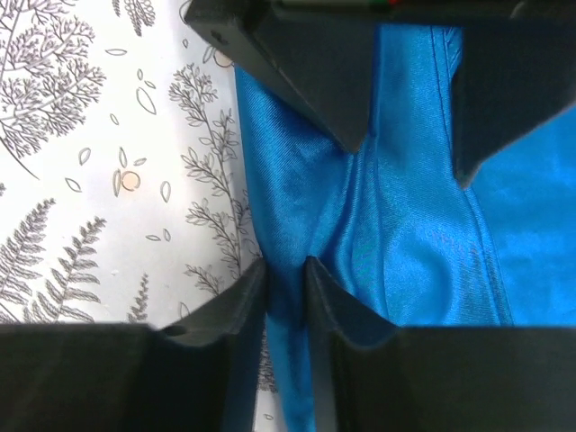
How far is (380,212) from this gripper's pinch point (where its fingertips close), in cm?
4.8

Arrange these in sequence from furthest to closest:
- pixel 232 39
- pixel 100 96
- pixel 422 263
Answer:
pixel 422 263 → pixel 100 96 → pixel 232 39

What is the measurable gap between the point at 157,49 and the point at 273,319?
0.118m

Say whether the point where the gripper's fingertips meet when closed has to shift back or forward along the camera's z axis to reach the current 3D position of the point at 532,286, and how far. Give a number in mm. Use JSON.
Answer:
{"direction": "forward", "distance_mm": 27}

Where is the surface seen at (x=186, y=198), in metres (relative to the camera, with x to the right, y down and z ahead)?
(-0.042, -0.009, 0.145)

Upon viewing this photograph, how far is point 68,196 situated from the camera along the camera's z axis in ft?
0.451

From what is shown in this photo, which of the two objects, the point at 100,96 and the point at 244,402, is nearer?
the point at 244,402

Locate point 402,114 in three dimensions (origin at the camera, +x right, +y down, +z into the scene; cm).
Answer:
(5.0, -4.6, 15.3)

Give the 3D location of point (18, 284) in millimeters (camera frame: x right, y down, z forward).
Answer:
(-106, 26, 138)

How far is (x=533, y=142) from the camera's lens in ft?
0.552

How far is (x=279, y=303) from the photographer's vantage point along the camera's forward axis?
14.5 cm

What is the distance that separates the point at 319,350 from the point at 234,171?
0.265 ft

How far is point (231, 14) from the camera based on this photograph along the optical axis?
0.278 ft

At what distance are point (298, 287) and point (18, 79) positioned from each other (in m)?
0.133

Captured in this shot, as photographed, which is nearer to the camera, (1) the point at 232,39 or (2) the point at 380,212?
(1) the point at 232,39

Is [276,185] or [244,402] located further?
[276,185]

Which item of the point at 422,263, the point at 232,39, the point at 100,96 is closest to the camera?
the point at 232,39

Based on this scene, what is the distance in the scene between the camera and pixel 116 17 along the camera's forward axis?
13.4 cm

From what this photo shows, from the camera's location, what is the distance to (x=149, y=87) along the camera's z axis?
0.138 meters

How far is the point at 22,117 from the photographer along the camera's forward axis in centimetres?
13.2

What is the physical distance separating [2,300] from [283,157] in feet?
0.407

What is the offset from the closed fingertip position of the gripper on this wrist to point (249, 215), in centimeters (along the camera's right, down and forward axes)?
(-1.5, -2.1, 0.1)

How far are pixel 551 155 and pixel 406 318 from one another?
107 mm

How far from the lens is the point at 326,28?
0.339 feet

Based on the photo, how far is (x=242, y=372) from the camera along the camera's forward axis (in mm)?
90

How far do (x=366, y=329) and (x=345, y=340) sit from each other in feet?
0.048

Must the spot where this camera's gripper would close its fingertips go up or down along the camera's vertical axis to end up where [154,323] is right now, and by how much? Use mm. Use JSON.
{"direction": "down", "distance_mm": 25}
